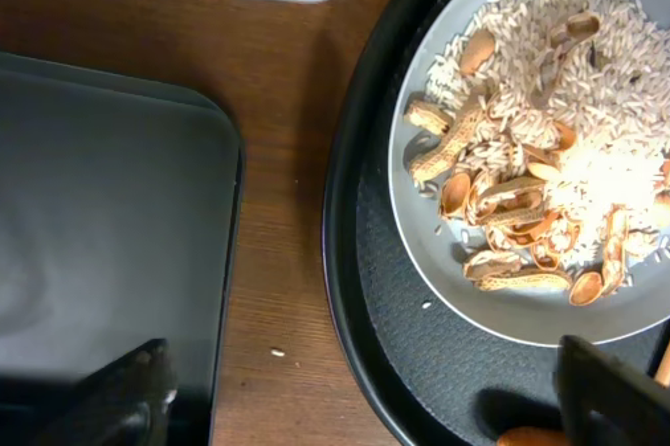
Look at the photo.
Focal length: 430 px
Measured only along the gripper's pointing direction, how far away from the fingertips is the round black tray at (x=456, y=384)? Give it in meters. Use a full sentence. Along the gripper's pointing direction, the round black tray lies ahead of the fingertips by 0.100 m.
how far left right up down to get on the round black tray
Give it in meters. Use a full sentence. The sideways and vertical offset from the gripper's axis to the round black tray is 0.050 m to the right and 0.120 m down.
